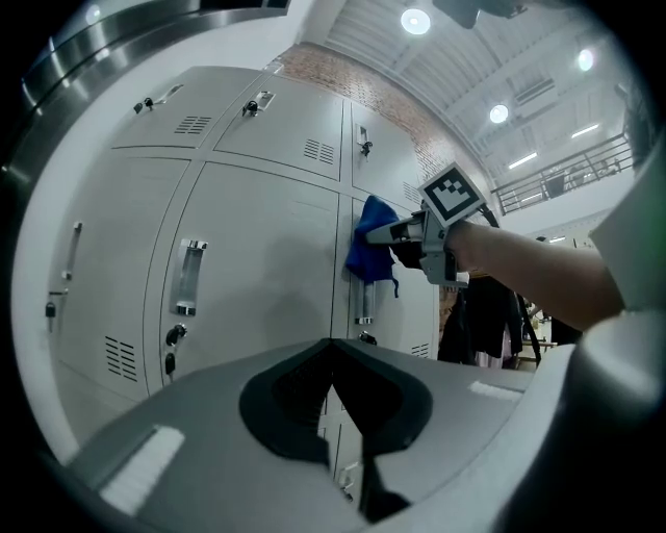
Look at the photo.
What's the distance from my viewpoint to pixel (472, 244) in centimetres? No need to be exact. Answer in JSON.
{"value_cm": 17}
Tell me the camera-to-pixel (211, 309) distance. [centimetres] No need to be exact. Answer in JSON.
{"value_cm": 18}
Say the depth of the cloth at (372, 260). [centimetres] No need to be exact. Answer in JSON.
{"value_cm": 27}
